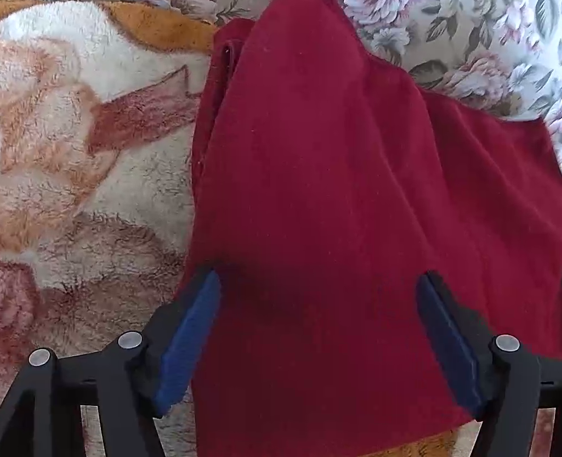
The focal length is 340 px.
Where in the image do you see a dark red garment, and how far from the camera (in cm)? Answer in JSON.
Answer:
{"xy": [355, 219], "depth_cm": 15.4}

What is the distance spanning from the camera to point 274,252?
0.135 m

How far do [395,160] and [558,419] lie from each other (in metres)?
0.163

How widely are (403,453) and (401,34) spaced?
29.9cm

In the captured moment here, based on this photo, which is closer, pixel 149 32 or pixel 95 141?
pixel 95 141

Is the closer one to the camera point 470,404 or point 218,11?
point 470,404

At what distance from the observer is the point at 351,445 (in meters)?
0.125

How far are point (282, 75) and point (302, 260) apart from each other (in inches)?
3.27

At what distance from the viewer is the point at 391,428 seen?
5.16 inches

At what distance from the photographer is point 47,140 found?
139 mm

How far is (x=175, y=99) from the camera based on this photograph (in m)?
0.185

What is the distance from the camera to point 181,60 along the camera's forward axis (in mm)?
199

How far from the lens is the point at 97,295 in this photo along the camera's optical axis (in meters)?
0.128

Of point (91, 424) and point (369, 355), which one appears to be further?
point (369, 355)

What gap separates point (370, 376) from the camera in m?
0.136

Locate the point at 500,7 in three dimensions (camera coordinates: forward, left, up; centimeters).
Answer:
(20.8, -19.4, 19.6)

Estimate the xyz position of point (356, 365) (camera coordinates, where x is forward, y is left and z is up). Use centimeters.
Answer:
(13.6, -3.1, -6.0)

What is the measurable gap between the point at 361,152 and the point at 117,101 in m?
0.139
